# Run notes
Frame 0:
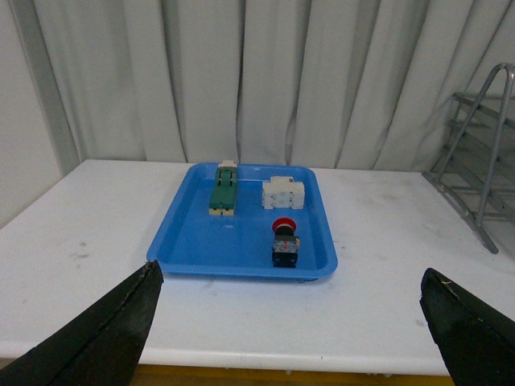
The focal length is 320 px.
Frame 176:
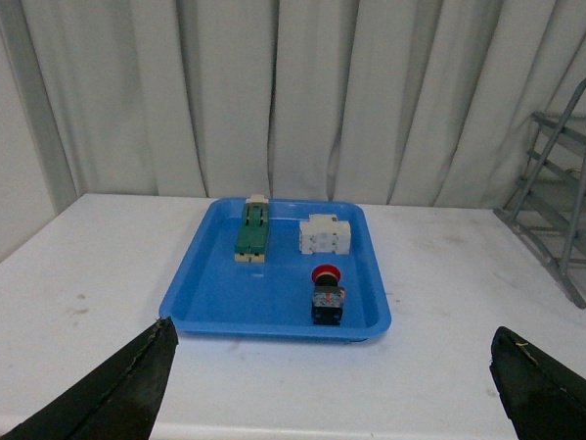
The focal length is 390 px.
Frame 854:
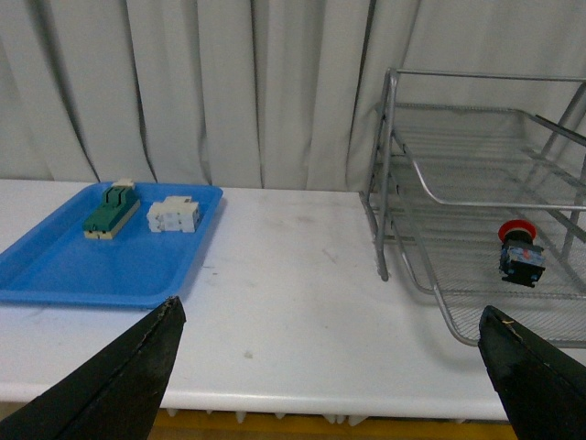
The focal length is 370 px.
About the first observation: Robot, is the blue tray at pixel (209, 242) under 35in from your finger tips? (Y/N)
Y
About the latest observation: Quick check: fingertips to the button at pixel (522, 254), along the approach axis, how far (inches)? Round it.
Estimated 9in.
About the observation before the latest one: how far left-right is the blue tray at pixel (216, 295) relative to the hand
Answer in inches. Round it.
4in to the left or so.
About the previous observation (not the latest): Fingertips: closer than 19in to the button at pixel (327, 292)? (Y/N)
Y
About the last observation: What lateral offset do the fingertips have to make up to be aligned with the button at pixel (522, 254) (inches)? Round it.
Close to 9in to the right.
